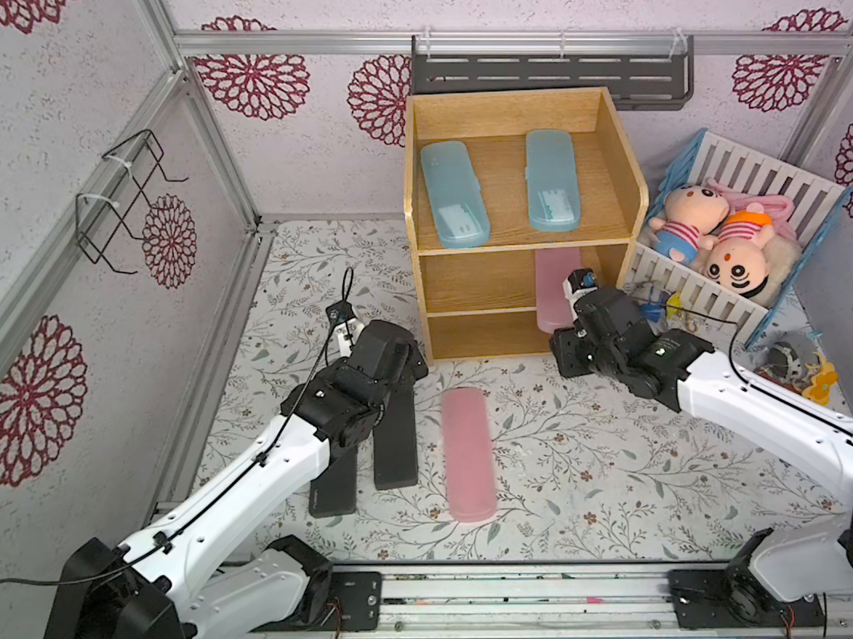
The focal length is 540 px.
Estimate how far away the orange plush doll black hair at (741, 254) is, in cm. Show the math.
Actual span: about 14.4 cm
Endpoints: (712, 281), (770, 228)
Span in the image = sqrt((770 - 712)^2 + (281 - 228)^2) = 79 px
Distance from the camera = focal length * actual span / span in the image = 540 * 14.4 / 79 = 98.4 cm
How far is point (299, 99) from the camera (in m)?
1.06
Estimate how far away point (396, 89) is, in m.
1.04
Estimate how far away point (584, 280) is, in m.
0.76
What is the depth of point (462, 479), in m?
0.86
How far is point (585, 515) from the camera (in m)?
0.83
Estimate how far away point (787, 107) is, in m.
1.09
